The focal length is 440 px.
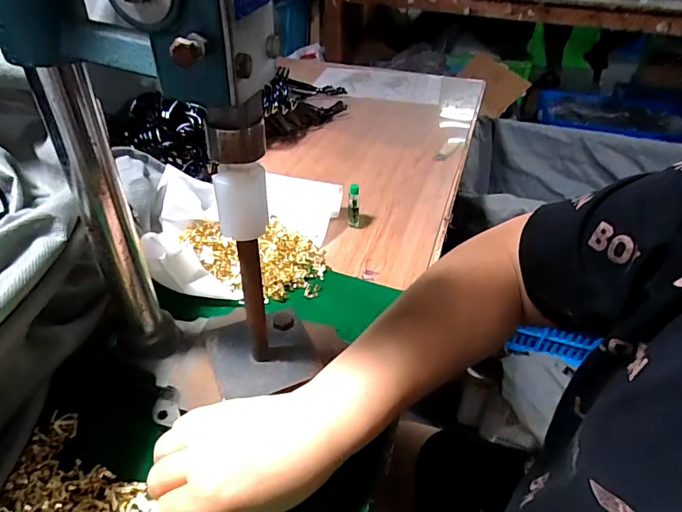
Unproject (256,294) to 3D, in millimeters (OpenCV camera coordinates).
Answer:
(-58, 27, 303)

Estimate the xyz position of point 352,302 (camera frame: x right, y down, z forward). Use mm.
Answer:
(12, 49, 457)

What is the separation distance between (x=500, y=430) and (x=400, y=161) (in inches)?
31.64

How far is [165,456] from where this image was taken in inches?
10.40

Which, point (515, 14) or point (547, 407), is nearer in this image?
point (547, 407)

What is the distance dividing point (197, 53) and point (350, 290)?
0.33 meters

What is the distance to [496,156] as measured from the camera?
4.094 ft

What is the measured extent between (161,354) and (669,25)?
105.32 inches

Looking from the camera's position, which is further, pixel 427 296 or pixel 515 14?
pixel 515 14

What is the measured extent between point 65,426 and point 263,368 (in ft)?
0.50

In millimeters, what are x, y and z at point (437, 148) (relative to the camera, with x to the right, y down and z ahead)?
(167, -185, 760)

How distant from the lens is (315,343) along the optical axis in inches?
14.32

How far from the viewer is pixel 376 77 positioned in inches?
42.95

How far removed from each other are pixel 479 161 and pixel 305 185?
0.64 m

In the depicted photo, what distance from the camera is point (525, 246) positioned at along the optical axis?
1.057 ft

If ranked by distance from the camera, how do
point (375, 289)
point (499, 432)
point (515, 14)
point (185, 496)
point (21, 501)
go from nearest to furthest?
point (185, 496) < point (21, 501) < point (375, 289) < point (499, 432) < point (515, 14)

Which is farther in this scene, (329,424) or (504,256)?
(504,256)

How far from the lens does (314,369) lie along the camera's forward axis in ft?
1.11

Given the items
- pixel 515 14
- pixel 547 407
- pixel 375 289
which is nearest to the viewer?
pixel 375 289

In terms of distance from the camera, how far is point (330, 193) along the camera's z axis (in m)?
0.57

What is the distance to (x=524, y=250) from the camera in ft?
1.06

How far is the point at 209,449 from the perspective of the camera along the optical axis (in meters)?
0.26

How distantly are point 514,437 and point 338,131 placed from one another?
89.6cm
